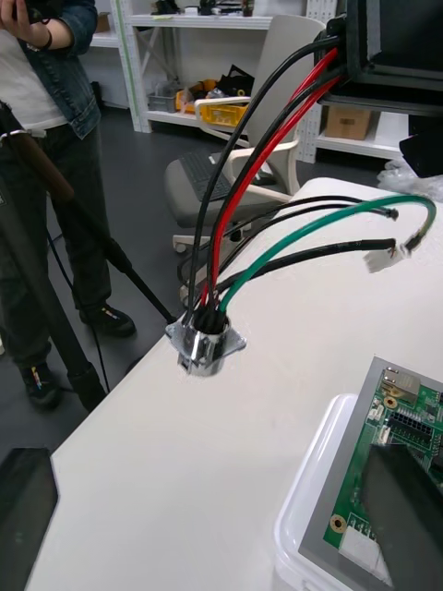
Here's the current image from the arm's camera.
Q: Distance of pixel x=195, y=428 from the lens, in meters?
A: About 0.423 meters.
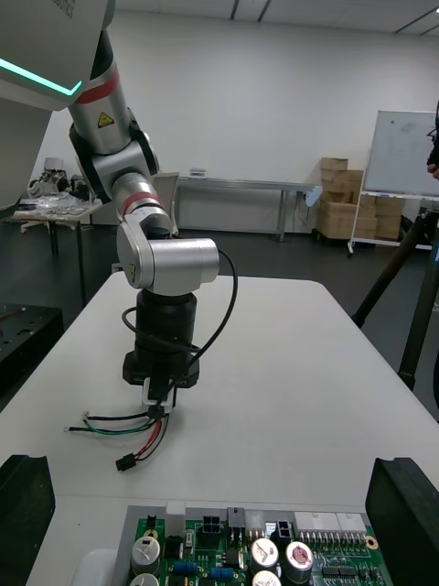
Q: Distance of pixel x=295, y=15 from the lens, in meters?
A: About 4.313 meters.
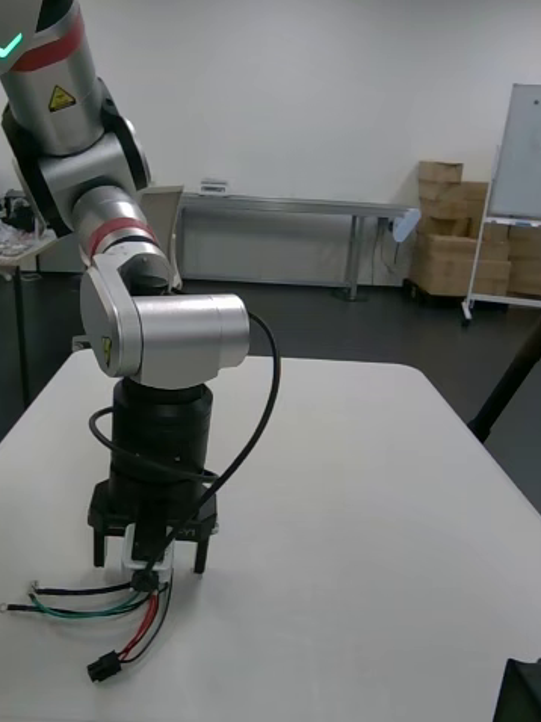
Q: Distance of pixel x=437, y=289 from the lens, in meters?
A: About 5.012 meters.
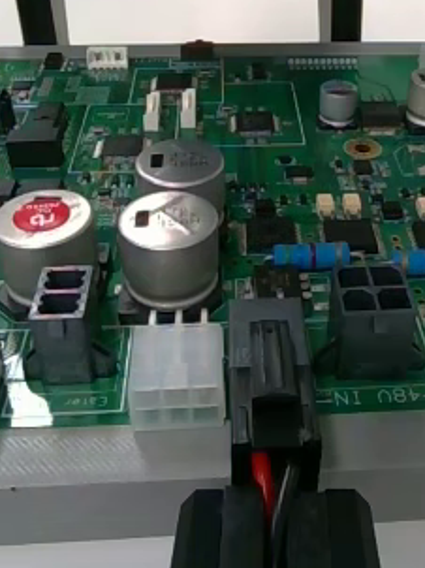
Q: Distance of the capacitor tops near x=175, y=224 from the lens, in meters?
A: About 0.134 meters.
